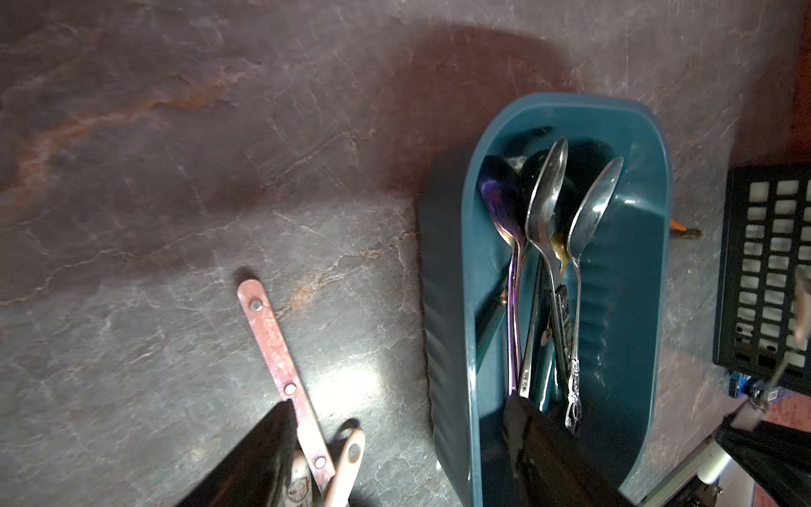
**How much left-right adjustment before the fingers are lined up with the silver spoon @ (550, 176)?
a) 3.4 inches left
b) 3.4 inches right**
b

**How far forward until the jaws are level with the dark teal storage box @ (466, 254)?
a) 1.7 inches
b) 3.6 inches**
a

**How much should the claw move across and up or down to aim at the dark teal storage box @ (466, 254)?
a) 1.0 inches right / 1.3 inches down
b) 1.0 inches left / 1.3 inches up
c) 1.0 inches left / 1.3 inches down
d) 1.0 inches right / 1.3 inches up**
d

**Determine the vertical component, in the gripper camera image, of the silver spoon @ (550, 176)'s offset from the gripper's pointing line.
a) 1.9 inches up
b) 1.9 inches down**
a

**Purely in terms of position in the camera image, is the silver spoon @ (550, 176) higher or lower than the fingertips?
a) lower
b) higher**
b

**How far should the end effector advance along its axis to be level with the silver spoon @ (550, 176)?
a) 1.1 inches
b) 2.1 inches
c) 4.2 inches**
c

